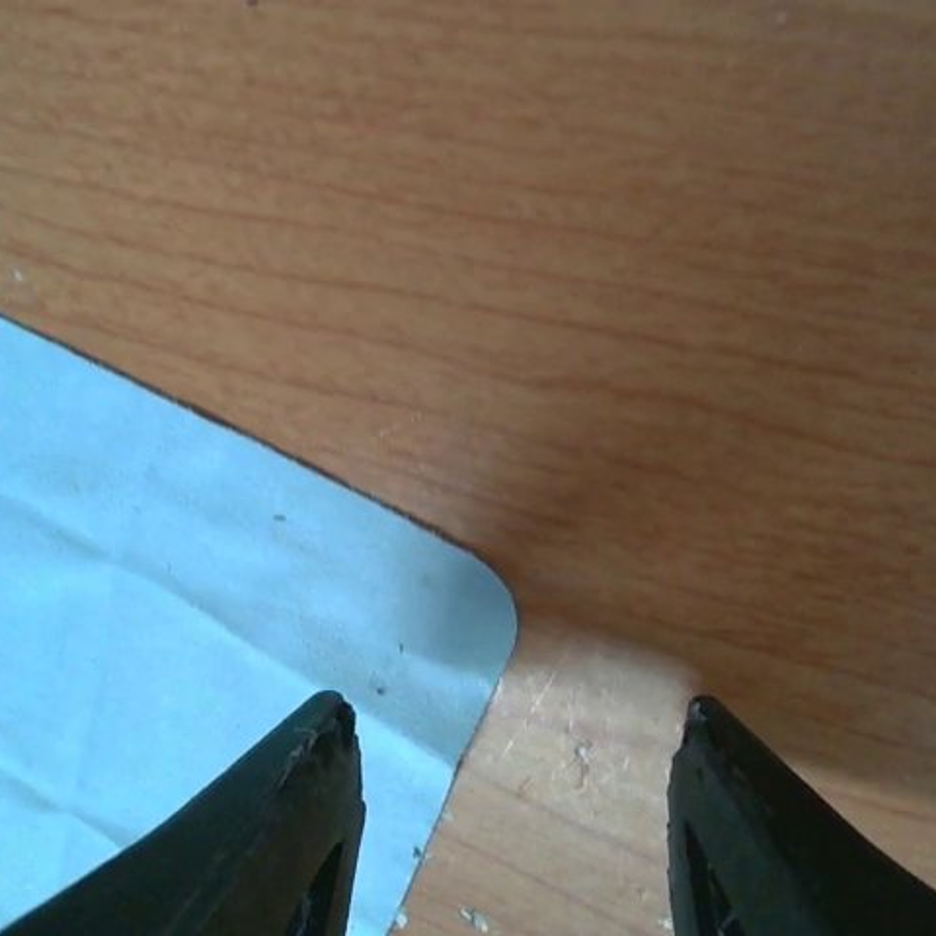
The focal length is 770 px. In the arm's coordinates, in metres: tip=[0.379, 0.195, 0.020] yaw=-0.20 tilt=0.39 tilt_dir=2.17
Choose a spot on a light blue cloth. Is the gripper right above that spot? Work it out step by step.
Light blue cloth: pixel (121, 585)
Where the gripper would land: (538, 684)
Gap right in the image ≈ -0.069 m
Gap up in the image ≈ 0.008 m
Image right, in the arm's axes = (cos(yaw), sin(yaw)) = (cos(-0.20), sin(-0.20)) = (0.980, -0.199)
Image up, in the arm's axes = (-sin(yaw), cos(yaw)) = (0.199, 0.980)
Move = gap right × image right + gap up × image up = -0.069 × (0.980, -0.199) + 0.008 × (0.199, 0.980) = (-0.066, 0.022) m
Target = tip + move = (0.379, 0.195) + (-0.066, 0.022) = (0.313, 0.217) m
Distance to move = √((-0.066)² + 0.022²) = 0.070 m
Lined up (within 0.02 m)? 0.070 ≥ 0.02, so no
